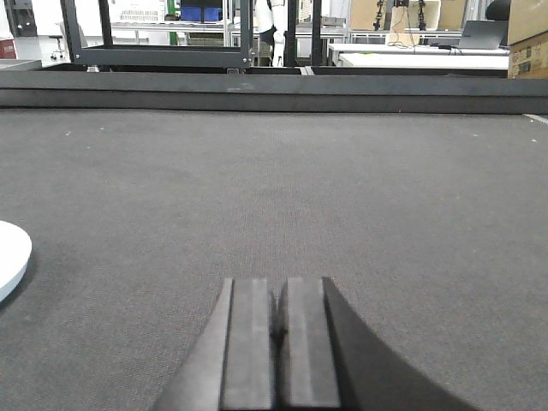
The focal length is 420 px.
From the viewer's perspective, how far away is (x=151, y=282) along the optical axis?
0.37 m

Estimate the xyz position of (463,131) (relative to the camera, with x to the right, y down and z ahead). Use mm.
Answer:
(365, -115, 818)

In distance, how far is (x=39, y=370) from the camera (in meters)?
0.28

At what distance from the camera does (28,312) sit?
33.3cm

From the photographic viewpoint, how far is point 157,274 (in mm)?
380

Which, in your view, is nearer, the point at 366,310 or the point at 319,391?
the point at 319,391

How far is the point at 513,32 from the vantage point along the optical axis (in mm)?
1179

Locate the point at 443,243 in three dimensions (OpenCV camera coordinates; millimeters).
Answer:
(173, 53, 433)

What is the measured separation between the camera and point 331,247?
423 millimetres

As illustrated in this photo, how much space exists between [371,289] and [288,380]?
29.9 centimetres

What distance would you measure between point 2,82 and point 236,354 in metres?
1.06

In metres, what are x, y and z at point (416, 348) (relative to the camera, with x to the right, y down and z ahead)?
(0.101, 0.111, 0.301)

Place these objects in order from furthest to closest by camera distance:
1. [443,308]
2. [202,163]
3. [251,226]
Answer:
[202,163] → [251,226] → [443,308]

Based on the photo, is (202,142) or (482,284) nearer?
(482,284)

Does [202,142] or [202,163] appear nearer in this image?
[202,163]

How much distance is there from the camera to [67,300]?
1.138ft

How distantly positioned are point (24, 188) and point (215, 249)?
0.31 meters

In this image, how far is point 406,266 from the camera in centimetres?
39.4

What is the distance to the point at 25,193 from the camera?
1.788 ft

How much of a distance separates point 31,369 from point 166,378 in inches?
3.54

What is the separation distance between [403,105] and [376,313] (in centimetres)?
73.1

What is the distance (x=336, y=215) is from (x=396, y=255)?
99 millimetres

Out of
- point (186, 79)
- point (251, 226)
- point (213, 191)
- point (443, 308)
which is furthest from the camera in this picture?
point (186, 79)
